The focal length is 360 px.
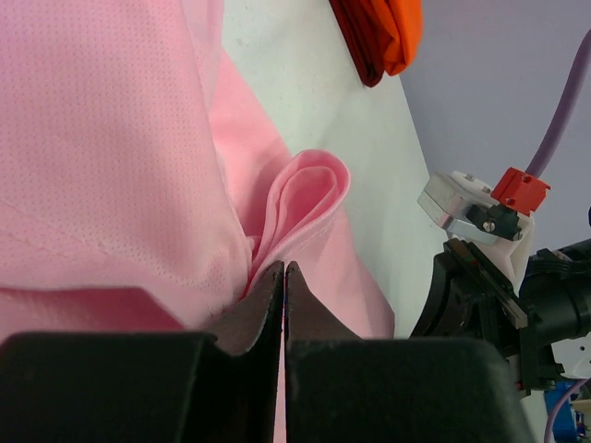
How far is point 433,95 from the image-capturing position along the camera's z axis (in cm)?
62.1

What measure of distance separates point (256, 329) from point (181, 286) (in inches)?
1.45

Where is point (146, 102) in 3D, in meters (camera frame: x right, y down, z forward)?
(-0.042, -0.033, 0.097)

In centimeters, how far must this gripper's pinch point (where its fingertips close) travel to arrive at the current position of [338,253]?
8.4

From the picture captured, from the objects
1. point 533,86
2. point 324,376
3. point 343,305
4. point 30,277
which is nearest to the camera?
point 324,376

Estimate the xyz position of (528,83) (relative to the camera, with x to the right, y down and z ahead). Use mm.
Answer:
(366, -227, 573)

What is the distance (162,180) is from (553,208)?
2.626 ft

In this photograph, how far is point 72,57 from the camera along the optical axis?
0.087 metres

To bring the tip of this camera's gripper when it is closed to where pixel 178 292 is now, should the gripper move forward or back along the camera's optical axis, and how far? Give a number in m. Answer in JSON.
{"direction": "back", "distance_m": 0.043}

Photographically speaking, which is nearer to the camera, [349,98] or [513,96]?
[349,98]

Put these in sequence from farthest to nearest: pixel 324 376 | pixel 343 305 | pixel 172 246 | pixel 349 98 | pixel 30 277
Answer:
pixel 349 98
pixel 343 305
pixel 172 246
pixel 30 277
pixel 324 376

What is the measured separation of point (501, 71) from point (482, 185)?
480 millimetres

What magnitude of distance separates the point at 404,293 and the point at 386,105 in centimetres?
23.6

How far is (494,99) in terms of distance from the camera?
601mm

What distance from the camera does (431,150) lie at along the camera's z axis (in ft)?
2.255

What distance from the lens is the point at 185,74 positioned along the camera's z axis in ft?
0.351

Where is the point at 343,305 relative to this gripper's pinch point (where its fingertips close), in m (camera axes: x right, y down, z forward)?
(0.034, 0.026, 0.074)

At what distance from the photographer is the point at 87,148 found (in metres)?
0.090

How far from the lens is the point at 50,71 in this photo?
0.279 feet

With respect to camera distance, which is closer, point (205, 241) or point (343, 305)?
point (205, 241)

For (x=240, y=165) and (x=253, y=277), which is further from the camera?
(x=240, y=165)

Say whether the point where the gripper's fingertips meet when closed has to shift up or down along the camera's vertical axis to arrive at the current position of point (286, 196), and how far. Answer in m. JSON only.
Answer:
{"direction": "up", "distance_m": 0.037}

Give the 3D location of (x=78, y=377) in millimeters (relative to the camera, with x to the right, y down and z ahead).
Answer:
(-20, 14, 31)

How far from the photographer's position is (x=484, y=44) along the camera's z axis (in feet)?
1.819

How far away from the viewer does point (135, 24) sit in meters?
0.095

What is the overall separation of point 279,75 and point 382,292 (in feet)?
0.650
